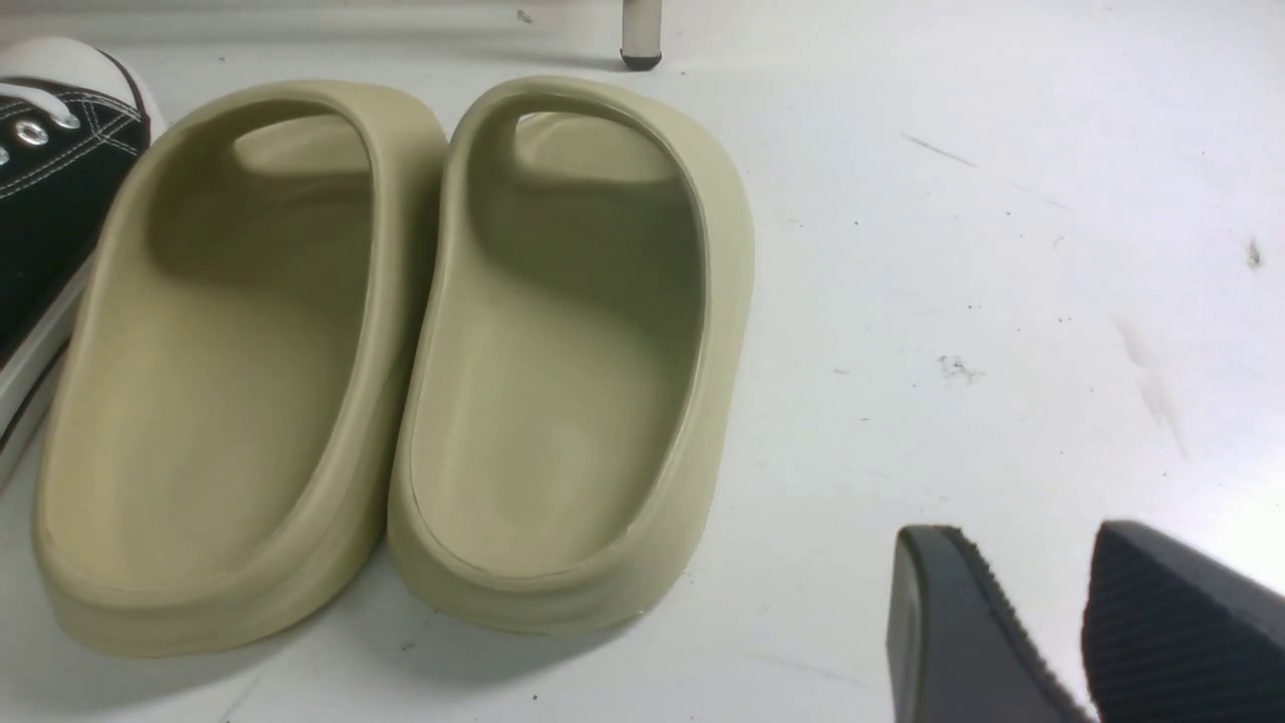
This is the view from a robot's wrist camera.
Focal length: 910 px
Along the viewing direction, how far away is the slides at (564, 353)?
30.1 centimeters
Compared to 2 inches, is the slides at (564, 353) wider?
yes
